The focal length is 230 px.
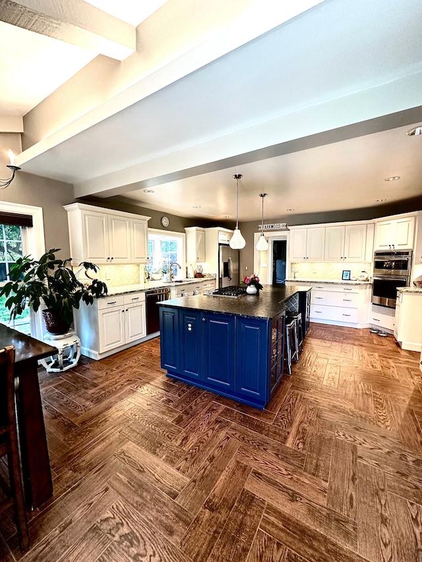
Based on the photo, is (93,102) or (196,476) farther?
(93,102)

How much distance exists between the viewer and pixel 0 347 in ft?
4.64

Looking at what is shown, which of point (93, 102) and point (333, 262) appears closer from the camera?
point (93, 102)

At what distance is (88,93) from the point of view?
1898 millimetres

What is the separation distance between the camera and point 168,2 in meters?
1.33

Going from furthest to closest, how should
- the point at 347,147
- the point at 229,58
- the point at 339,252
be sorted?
the point at 339,252 > the point at 347,147 > the point at 229,58

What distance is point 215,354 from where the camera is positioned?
2.47 meters

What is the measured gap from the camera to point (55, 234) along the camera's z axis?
327 cm

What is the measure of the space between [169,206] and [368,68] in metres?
3.96

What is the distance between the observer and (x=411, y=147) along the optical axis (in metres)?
2.30

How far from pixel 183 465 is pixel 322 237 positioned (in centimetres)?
539

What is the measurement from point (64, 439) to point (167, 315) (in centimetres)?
143

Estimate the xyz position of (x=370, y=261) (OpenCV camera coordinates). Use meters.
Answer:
(3.48, -0.42, 5.05)

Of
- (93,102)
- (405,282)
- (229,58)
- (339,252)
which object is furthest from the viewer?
(339,252)

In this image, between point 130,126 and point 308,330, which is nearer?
point 130,126

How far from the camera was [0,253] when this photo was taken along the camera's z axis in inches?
112

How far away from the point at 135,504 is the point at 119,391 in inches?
51.7

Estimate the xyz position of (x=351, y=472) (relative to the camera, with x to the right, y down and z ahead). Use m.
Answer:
(0.97, 1.33, 1.60)

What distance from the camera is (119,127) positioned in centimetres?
202

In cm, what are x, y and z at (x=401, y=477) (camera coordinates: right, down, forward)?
(130, 133, 157)

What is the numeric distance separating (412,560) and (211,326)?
1.88m

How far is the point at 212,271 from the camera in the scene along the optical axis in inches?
254

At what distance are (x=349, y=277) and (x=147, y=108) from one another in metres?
5.43
